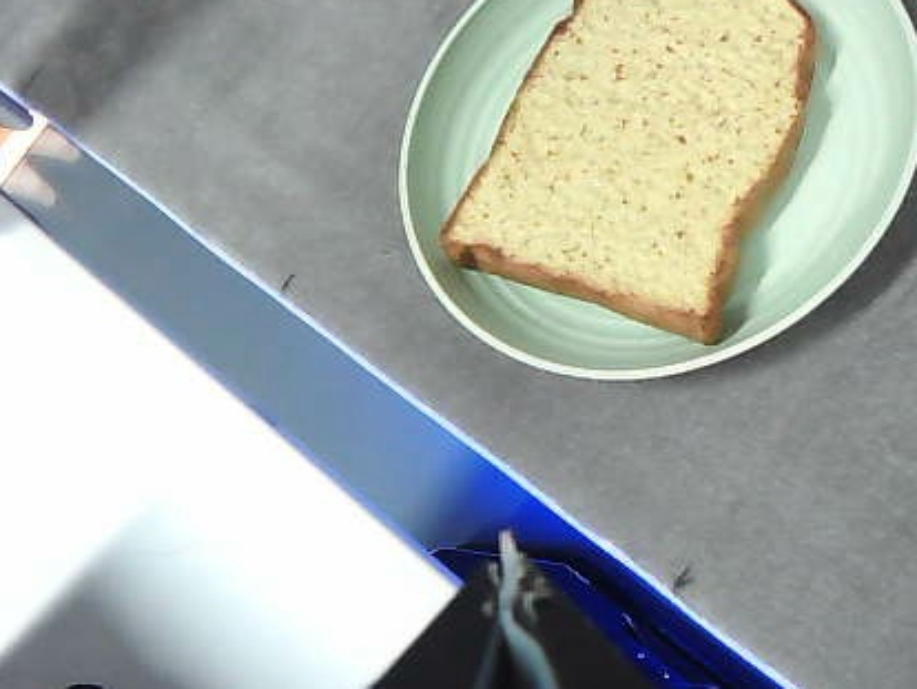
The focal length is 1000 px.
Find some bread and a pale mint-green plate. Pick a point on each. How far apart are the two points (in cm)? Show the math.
Bread: at (652, 127), depth ≈ 37.5 cm
Pale mint-green plate: at (833, 209), depth ≈ 36.4 cm
Difference in the image plane ≈ 7.2 cm
Depth difference = 37.5 − 36.4 = 1.1 cm
Distance = √(difference in the image plane² + depth difference²) = √(7.2² + 1.1²) = 7.3 cm
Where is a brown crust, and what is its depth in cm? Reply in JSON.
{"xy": [479, 255], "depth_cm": 38.2}
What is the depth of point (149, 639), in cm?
41.1
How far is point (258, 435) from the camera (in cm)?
42.0
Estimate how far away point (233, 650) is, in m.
0.397
